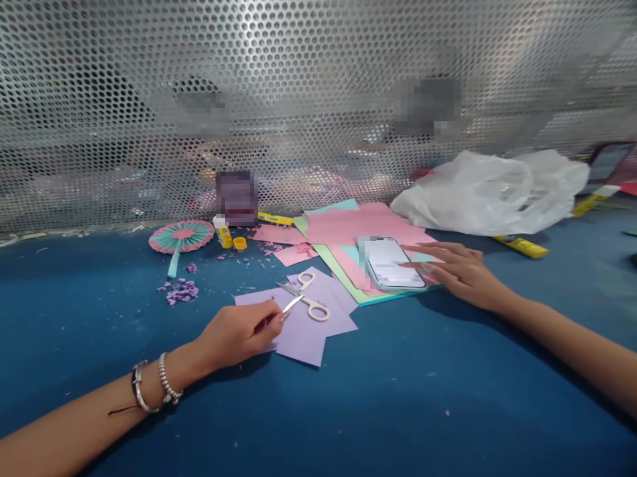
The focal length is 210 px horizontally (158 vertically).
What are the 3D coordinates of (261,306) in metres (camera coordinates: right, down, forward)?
(-0.066, 0.105, 0.232)

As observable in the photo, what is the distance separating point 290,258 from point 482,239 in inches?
15.51

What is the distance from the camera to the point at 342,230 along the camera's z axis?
488 mm

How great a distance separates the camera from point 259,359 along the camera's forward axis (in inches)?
9.52

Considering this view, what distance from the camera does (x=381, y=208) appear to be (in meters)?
0.593

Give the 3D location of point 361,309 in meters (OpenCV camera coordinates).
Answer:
(0.059, 0.136, 0.325)

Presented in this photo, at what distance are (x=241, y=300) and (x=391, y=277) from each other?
0.243 meters

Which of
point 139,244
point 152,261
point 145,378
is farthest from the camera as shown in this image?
point 139,244

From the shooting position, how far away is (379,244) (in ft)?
1.442

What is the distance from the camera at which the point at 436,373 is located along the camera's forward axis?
0.883ft

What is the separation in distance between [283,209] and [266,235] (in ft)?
0.435

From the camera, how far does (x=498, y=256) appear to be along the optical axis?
0.485m

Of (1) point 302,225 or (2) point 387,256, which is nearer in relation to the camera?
(2) point 387,256

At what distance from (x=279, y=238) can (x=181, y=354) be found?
0.311 meters

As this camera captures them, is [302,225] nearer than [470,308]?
No

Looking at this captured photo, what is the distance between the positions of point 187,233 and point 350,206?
16.33 inches

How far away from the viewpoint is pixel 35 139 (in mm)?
396

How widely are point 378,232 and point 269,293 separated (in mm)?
295

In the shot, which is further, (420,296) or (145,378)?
(420,296)

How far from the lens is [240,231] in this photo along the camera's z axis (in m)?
0.460

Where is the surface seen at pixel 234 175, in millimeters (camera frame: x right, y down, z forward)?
(-191, -194, 447)

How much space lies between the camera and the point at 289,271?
372 millimetres

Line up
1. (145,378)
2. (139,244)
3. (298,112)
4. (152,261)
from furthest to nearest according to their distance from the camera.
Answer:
(298,112)
(139,244)
(152,261)
(145,378)
